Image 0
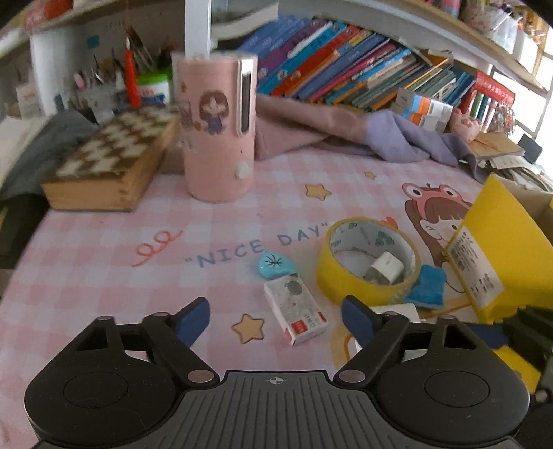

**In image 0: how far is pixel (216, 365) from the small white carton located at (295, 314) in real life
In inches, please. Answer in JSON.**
{"estimate_in": 2.9}

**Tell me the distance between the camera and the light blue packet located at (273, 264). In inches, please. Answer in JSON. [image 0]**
{"estimate_in": 9.1}

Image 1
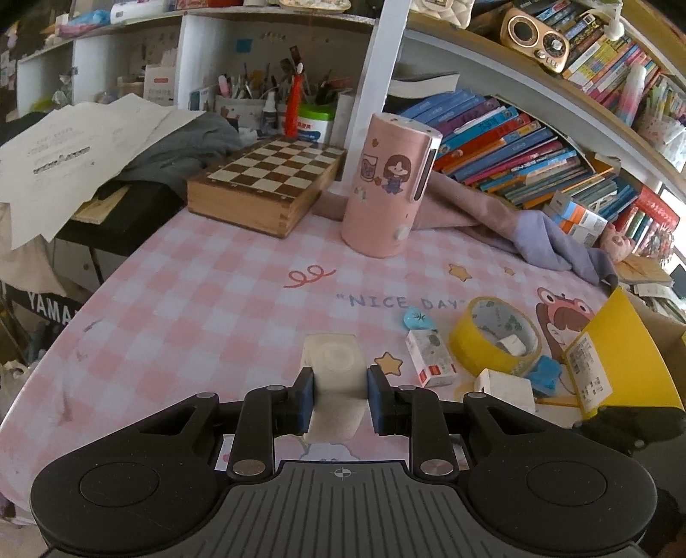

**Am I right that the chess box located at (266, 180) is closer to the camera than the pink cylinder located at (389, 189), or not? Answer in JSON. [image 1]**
{"estimate": false}

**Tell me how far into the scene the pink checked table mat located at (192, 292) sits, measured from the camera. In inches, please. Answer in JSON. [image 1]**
{"estimate_in": 11.4}

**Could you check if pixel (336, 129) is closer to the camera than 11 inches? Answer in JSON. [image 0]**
{"estimate": false}

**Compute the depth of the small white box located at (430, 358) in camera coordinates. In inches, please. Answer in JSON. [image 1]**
{"estimate_in": 10.8}

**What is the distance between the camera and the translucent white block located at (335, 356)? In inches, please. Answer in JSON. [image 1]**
{"estimate_in": 5.7}

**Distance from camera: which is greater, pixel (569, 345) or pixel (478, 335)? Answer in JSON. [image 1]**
{"estimate": "pixel (569, 345)"}

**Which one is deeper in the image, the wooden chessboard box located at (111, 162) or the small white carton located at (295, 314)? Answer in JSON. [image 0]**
{"estimate": "wooden chessboard box"}

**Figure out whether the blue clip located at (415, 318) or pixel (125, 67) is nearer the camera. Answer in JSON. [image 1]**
{"estimate": "blue clip located at (415, 318)"}

